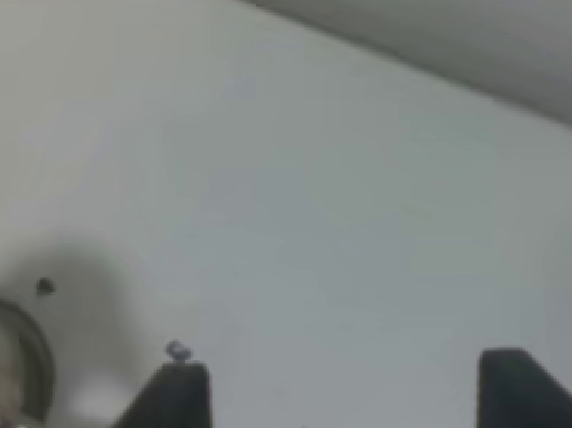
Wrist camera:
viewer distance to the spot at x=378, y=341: 426mm.
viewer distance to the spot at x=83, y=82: 495mm.
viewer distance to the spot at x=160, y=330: 436mm.
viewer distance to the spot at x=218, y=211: 458mm.
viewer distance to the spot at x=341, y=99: 477mm.
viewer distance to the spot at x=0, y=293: 451mm.
